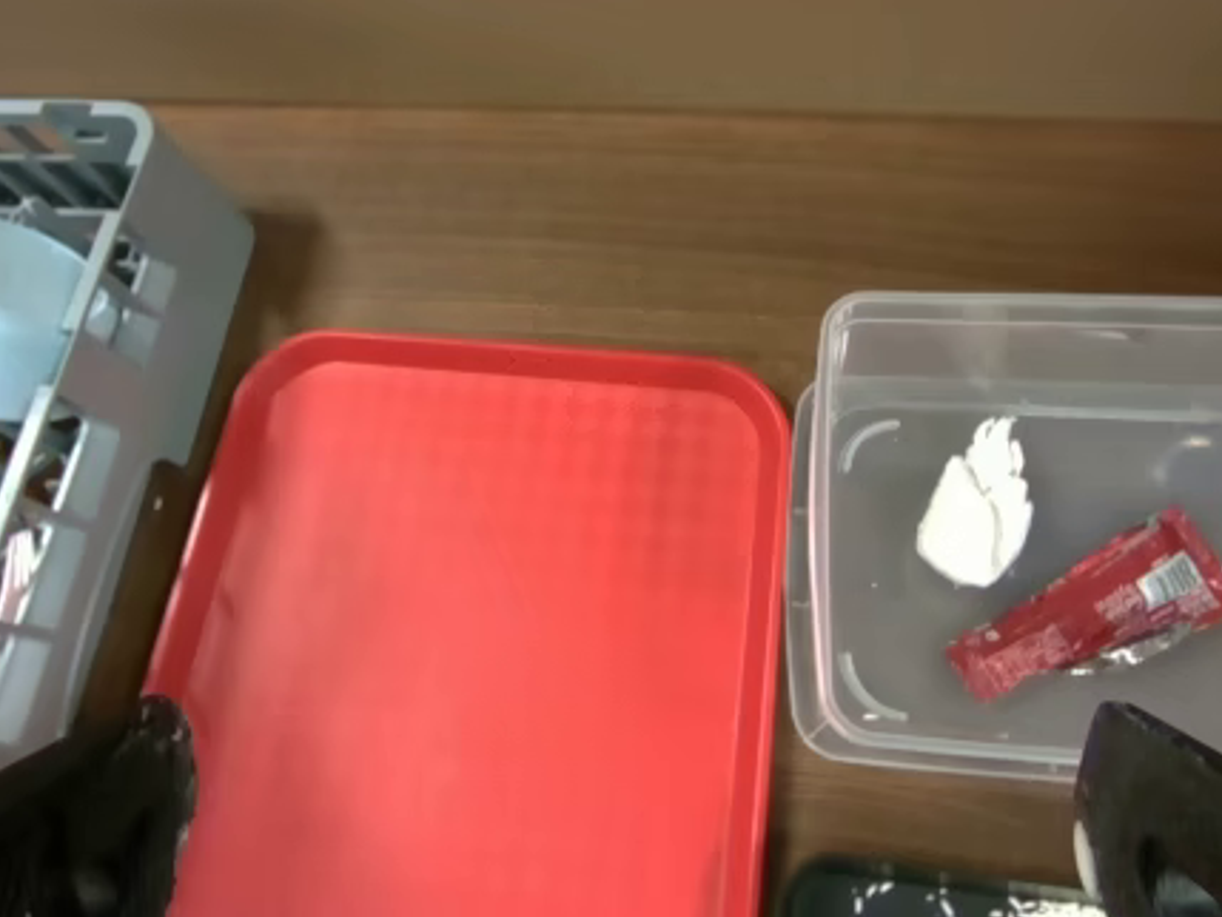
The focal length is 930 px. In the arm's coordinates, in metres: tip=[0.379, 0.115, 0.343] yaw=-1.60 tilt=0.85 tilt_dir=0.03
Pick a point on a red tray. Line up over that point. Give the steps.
Red tray: at (462, 662)
Where the gripper would land: (688, 798)
Offset right in the image ≈ -0.109 m
Offset up in the image ≈ 0.061 m
Image right, in the arm's axes = (cos(yaw), sin(yaw)) = (cos(-1.60), sin(-1.60)) = (-0.029, -1.000)
Image up, in the arm's axes = (-sin(yaw), cos(yaw)) = (1.000, -0.029)
Move = offset right × image right + offset up × image up = -0.109 × (-0.029, -1.000) + 0.061 × (1.000, -0.029) = (0.064, 0.107) m
New position = tip + move = (0.379, 0.115) + (0.064, 0.107) = (0.443, 0.222) m
Length of the move = √(0.064² + 0.107²) = 0.125 m
Lined up before moving (within 0.02 m)? 0.125 ≥ 0.02, so no
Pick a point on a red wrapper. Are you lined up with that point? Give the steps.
Red wrapper: at (1152, 588)
Where the gripper would land: (688, 798)
Offset right in the image ≈ 0.211 m
Offset up in the image ≈ 0.088 m
Image right, in the arm's axes = (cos(yaw), sin(yaw)) = (cos(-1.60), sin(-1.60)) = (-0.029, -1.000)
Image up, in the arm's axes = (-sin(yaw), cos(yaw)) = (1.000, -0.029)
Move = offset right × image right + offset up × image up = 0.211 × (-0.029, -1.000) + 0.088 × (1.000, -0.029) = (0.082, -0.214) m
New position = tip + move = (0.379, 0.115) + (0.082, -0.214) = (0.461, -0.099) m
Length of the move = √(0.082² + (-0.214)²) = 0.229 m
Lined up (within 0.02 m)? 0.229 ≥ 0.02, so no
